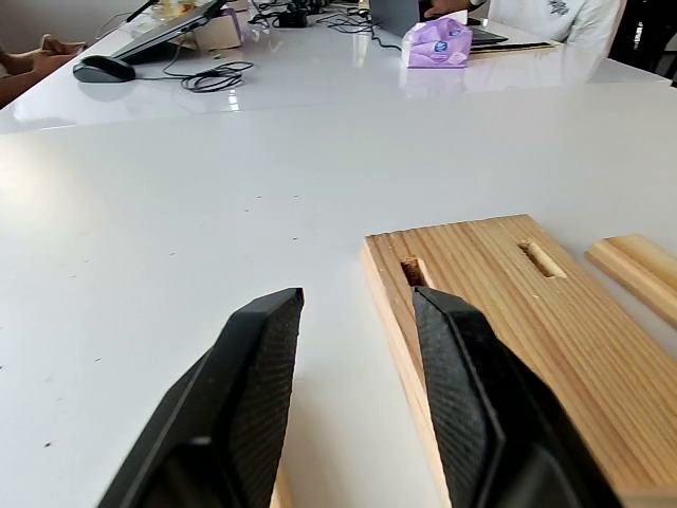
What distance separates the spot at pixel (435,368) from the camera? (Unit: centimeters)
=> Around 8 cm
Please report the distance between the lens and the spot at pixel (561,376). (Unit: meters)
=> Around 0.15 m
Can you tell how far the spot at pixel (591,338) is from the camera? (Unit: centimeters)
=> Around 17 cm
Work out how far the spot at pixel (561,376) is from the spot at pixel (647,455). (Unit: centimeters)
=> Around 4 cm
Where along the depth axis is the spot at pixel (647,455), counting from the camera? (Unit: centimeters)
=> Around 12 cm
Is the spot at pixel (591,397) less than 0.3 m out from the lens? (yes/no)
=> Yes
